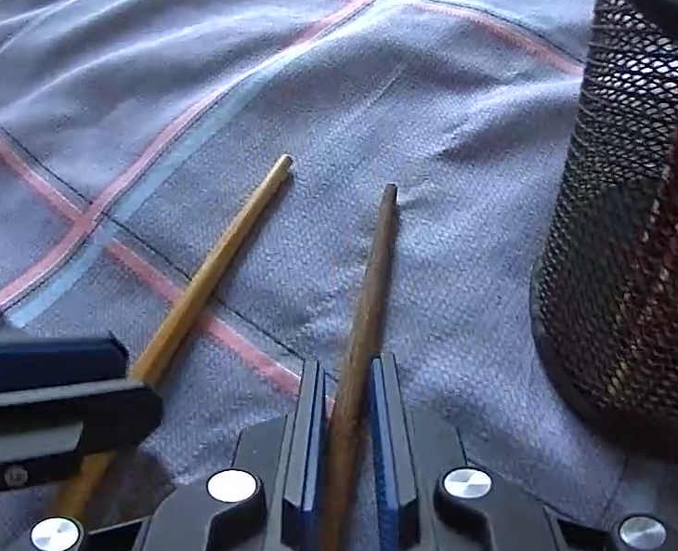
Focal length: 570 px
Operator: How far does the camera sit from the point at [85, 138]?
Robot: 198 mm.
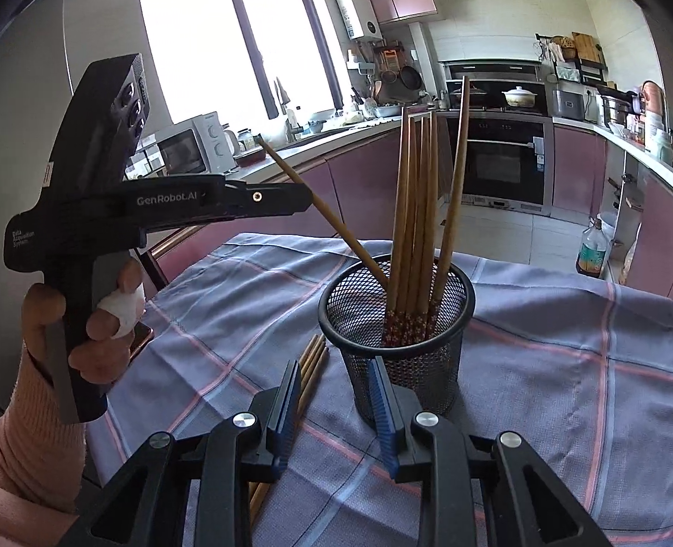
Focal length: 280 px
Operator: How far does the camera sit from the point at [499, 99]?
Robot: 1650 mm.
